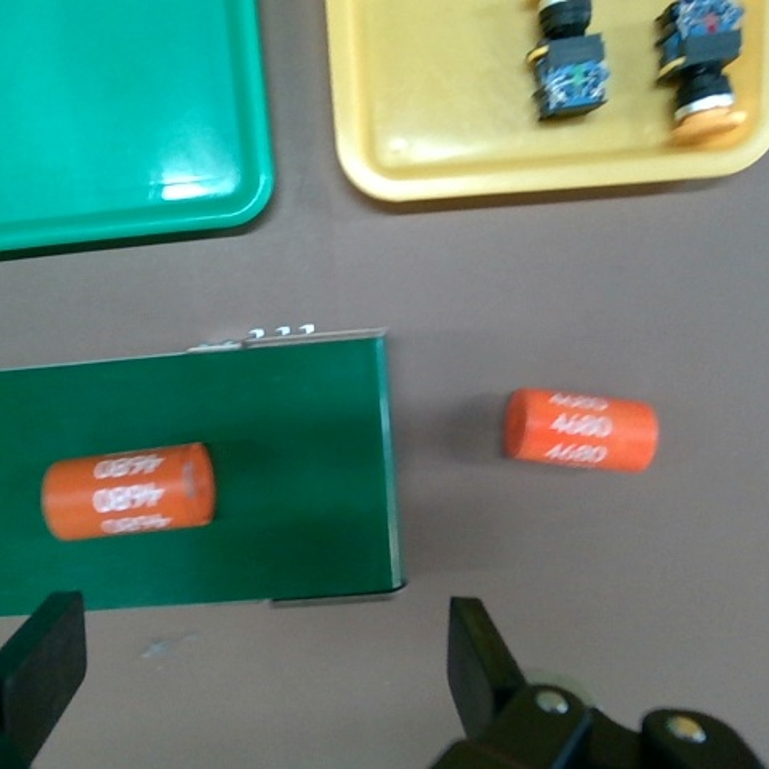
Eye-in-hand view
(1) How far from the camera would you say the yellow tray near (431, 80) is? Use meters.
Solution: 0.391 m
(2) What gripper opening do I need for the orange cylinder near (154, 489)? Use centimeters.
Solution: 4.5 cm
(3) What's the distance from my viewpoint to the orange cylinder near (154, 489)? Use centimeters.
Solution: 33.6 cm
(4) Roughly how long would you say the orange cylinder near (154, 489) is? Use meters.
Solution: 0.095 m
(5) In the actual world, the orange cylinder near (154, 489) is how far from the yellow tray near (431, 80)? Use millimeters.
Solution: 302 mm
